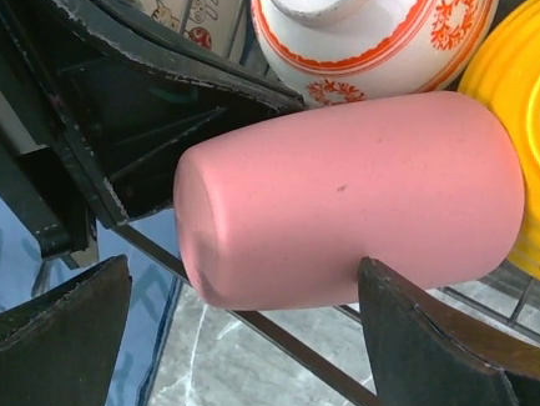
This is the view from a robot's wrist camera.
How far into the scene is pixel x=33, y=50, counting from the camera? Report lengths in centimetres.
12.0 centimetres.
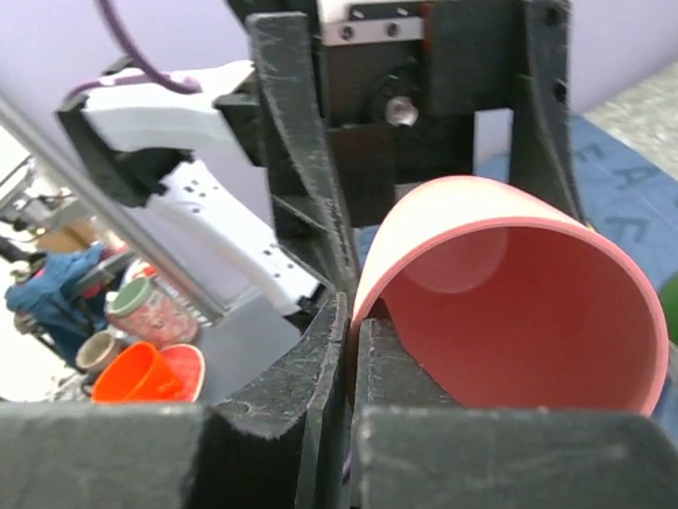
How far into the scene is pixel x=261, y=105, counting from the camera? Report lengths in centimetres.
22.3 centimetres.
